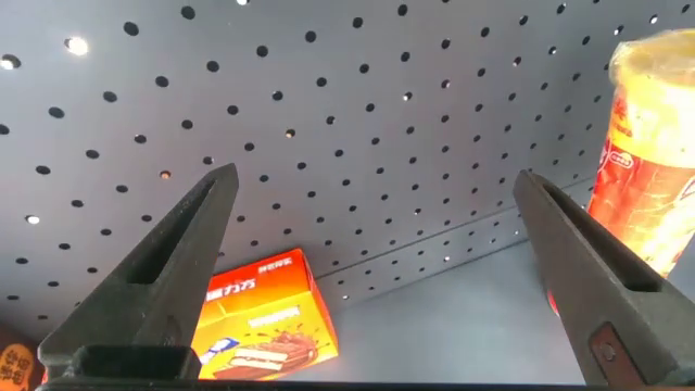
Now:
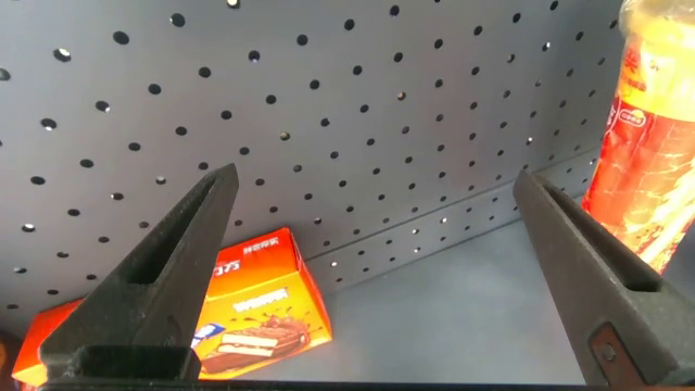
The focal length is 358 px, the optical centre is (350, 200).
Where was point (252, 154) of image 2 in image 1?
[271, 181]
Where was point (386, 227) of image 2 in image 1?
[392, 248]
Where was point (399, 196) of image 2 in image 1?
[405, 220]
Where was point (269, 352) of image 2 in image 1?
[279, 366]
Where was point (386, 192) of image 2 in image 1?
[393, 216]
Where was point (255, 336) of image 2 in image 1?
[266, 350]
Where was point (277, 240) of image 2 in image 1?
[290, 260]
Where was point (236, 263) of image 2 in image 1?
[251, 281]
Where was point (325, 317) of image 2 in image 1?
[332, 334]
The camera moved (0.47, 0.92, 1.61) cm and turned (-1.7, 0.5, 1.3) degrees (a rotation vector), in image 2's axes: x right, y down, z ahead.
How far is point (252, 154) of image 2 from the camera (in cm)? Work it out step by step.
Match in image 1: (271, 181)
Lens distortion: small
Corrected for the turn = (271, 181) rotated by (1.7, -0.5, -1.3) degrees = (267, 172)
Parallax in y = 172 - 154 = 18 px
Pixels from centre = 172 - 200 = -28 px
Depth = (focal length · move down - pixels from centre · move ahead) / parallax = (358 · 0.92 - (-28) · 1.61) / 18 = (329.36 - (-45.08)) / 18 = 374.44 / 18 = 20.8 cm
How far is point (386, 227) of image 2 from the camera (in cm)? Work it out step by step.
Match in image 1: (392, 248)
Lens distortion: small
Corrected for the turn = (392, 248) rotated by (1.7, -0.5, -1.3) degrees = (390, 236)
Parallax in y = 236 - 227 = 9 px, too small to triangulate
Depth ≈ 28.3 cm
